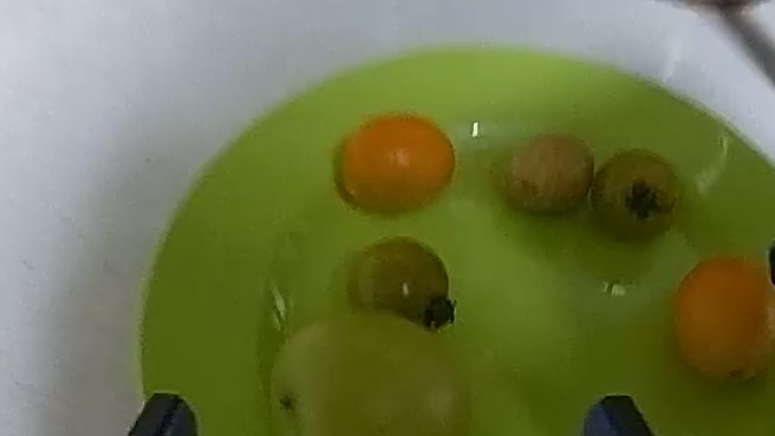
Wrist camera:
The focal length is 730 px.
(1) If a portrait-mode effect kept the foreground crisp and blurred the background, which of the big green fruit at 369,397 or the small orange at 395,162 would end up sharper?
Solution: the big green fruit
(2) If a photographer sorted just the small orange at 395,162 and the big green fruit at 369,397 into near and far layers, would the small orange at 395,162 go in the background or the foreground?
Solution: the background
